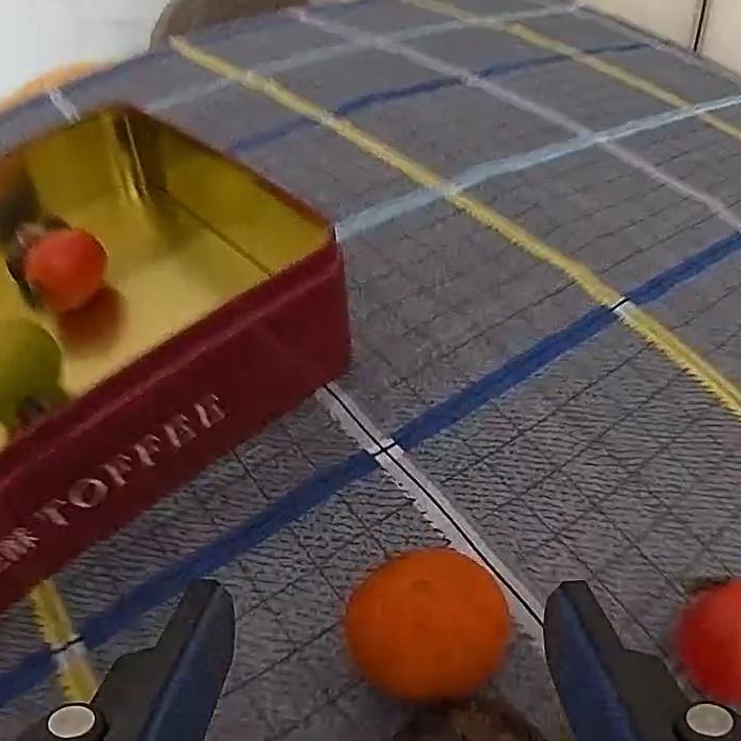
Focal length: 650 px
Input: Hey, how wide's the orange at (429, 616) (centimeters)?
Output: 3.6 centimeters.
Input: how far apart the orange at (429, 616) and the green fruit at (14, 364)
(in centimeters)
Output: 15.5 centimeters.
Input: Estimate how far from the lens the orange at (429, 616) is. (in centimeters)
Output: 13.4 centimeters.
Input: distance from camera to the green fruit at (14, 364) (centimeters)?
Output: 18.7 centimeters.
